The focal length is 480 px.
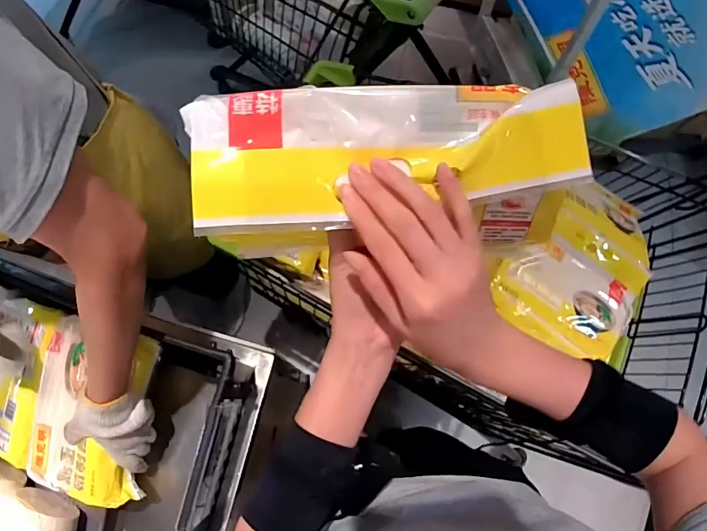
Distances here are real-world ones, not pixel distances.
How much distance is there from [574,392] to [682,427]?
0.105 metres

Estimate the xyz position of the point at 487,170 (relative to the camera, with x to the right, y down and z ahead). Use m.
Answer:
(0.080, -0.055, 0.270)

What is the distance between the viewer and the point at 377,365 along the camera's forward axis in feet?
1.140

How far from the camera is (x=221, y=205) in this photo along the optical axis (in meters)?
0.266

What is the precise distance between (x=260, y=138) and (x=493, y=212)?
16.0 centimetres

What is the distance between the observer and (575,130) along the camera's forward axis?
25.2cm

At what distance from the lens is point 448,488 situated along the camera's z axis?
1.336 ft

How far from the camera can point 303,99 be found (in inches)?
10.43

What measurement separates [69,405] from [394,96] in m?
0.590

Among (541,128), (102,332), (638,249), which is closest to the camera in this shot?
(541,128)

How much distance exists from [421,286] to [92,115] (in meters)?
0.435

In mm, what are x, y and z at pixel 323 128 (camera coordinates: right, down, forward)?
(-18, -81, 273)

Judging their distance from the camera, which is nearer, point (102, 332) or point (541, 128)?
point (541, 128)

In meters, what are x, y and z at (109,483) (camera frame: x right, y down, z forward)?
(-0.317, 0.295, 0.522)

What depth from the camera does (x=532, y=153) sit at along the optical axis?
26.2cm

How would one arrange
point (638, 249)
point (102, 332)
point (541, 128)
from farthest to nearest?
point (638, 249)
point (102, 332)
point (541, 128)

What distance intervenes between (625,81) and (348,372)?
1076 mm

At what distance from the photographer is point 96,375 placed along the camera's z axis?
0.435m

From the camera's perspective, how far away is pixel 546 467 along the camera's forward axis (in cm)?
122.5

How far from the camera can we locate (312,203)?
281 millimetres

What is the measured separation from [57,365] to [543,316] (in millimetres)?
735

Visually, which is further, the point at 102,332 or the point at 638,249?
the point at 638,249
